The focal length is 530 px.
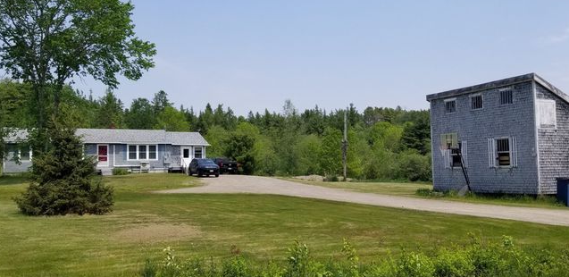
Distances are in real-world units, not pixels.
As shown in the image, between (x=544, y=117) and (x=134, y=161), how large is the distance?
41.5 meters

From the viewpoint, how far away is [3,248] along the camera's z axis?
10993 millimetres

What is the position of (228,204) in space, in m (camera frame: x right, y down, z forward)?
(-2.24, 2.62, 21.21)

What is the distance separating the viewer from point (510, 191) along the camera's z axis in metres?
26.7

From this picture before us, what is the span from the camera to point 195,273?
24.8 feet

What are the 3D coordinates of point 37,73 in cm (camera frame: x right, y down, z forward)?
(-1831, -480, 3988)

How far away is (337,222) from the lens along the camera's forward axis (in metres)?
15.1

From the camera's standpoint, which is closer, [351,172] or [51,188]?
[51,188]

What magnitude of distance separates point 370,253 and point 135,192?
22.2 meters

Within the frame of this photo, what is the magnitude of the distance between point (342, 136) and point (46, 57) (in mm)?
40180

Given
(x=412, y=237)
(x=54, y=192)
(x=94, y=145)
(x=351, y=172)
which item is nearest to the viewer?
(x=412, y=237)

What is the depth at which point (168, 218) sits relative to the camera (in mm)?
16048

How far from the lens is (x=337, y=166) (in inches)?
2637

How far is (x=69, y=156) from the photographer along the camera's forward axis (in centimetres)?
1788

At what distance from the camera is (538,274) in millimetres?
7965

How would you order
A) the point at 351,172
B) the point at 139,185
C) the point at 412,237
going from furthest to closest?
the point at 351,172 → the point at 139,185 → the point at 412,237

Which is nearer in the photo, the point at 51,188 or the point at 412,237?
the point at 412,237

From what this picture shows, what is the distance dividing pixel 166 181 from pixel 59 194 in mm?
19911

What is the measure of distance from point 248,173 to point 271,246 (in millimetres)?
51087

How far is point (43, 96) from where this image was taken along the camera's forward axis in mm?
40166

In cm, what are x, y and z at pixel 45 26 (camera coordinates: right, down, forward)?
(-1700, -796, 3818)

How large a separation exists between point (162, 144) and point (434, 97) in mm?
33851

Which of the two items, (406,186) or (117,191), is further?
(406,186)
